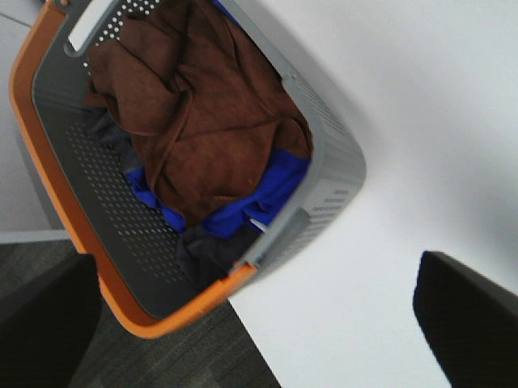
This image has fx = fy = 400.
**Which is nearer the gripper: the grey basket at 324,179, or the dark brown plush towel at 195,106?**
The grey basket.

